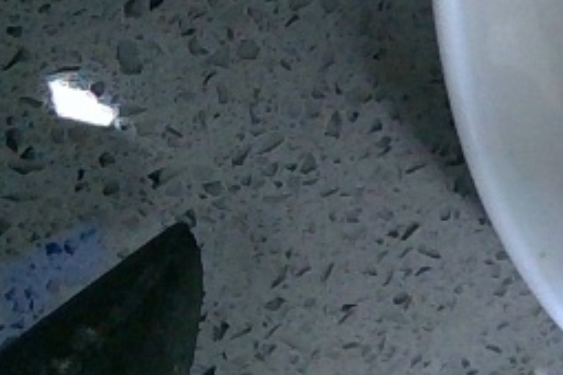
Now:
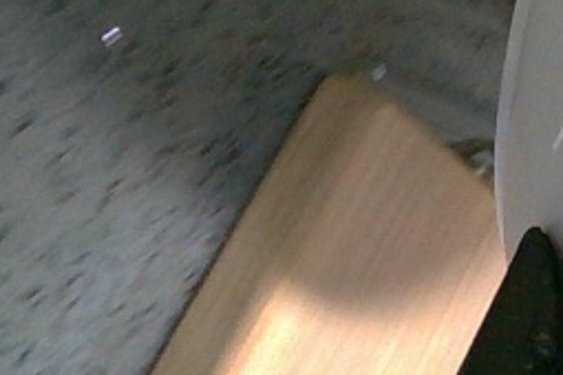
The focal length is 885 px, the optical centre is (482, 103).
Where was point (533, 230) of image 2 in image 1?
on the gripper
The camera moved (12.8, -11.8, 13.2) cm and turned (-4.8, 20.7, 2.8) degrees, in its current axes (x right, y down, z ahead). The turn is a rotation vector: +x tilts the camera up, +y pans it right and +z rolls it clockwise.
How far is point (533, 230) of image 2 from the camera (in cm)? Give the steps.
Same point in image 1: it moves with the camera, so can't triangulate
Depth by eye ≈ 9.5 cm
